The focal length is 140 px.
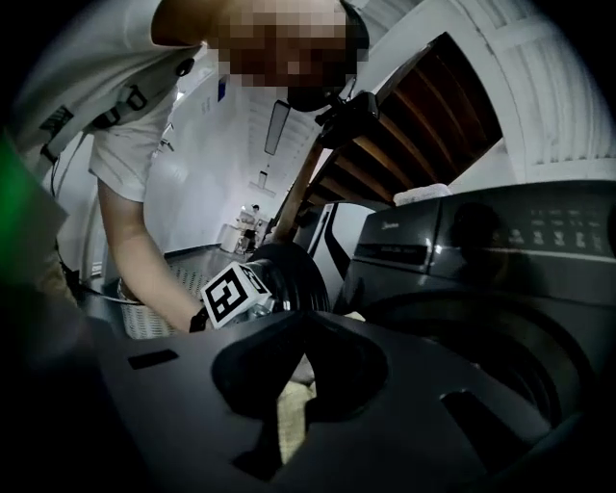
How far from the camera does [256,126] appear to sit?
7.268ft

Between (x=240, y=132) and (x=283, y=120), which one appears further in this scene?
(x=240, y=132)

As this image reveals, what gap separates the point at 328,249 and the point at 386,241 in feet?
1.423

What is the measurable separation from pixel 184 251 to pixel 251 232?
2.592m

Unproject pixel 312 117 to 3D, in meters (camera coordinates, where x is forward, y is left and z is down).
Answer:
(1.780, -0.055, -1.879)

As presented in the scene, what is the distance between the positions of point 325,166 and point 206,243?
9.505ft

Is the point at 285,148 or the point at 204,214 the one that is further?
the point at 285,148

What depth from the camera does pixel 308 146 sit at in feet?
8.062

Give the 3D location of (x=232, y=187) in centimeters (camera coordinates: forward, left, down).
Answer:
(321.2, 187.6, -137.9)

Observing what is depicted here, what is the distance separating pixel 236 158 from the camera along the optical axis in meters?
2.555

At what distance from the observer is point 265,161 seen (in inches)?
132.60

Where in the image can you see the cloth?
[289,408]

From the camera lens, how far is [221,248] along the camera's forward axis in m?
3.832

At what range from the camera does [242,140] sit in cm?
231.9

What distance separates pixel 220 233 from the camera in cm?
384.4

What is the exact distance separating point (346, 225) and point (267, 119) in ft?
8.490

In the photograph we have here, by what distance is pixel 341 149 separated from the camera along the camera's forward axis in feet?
3.982

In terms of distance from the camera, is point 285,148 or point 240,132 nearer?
point 240,132
